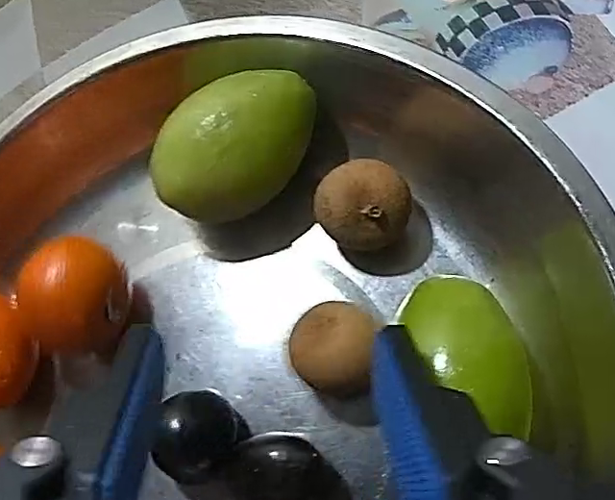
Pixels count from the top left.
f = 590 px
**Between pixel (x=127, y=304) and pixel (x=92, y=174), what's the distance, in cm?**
It's about 5.0 cm.

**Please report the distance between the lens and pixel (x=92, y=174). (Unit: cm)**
Depth: 19.6 cm.

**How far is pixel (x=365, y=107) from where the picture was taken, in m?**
0.171 m or so.

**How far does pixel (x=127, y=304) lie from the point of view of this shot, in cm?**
Estimated at 18.1 cm.

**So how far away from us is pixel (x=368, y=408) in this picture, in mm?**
Around 162 mm.

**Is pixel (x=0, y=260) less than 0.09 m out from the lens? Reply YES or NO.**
NO.

